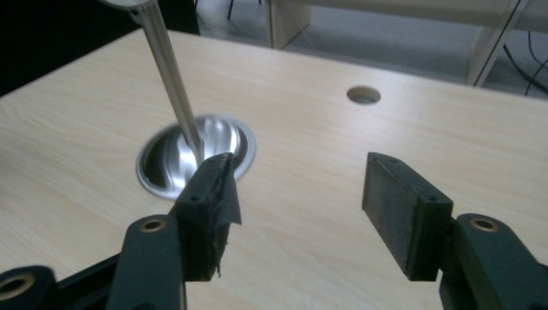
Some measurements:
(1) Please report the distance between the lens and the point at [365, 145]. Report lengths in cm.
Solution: 33.9 cm
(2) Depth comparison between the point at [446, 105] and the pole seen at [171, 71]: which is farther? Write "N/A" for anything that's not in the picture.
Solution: the point at [446, 105]
